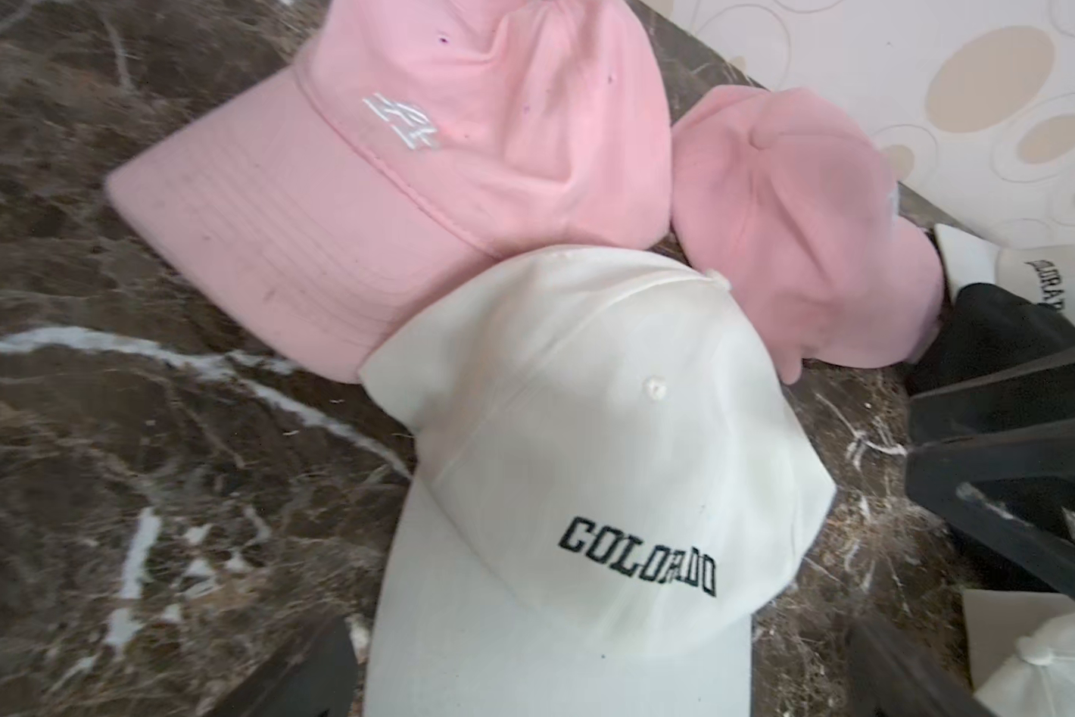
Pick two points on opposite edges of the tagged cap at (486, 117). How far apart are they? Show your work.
True size ≈ 22.0 cm
Edge pixels: (247, 327), (622, 0)
Apparent size = √((622 − 247)² + (327 − 0)²) = 498 px
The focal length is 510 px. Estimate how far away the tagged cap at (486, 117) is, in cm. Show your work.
Distance = focal length × true size ÷ apparent size = 510 × 22.0 ÷ 498 = 22.5 cm
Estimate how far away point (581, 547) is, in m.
0.184
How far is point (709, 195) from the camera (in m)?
0.332
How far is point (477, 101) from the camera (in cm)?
23.5
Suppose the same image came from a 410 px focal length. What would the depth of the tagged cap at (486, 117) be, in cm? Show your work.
Distance = focal length × true size ÷ apparent size = 410 × 22.0 ÷ 498 = 18.1 cm
